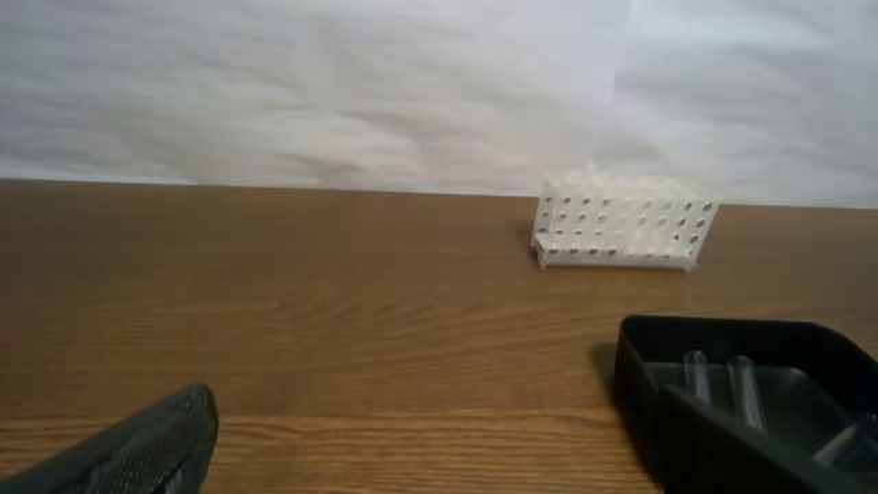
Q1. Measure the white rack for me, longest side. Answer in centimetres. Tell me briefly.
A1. It's about 18.7 cm long.

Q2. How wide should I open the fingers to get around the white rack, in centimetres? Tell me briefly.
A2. 9.7 cm, roughly.

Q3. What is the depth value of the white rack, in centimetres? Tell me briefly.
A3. 47.3 cm.

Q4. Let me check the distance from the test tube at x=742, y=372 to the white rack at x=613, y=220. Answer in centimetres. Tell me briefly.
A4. Looks like 18.3 cm.

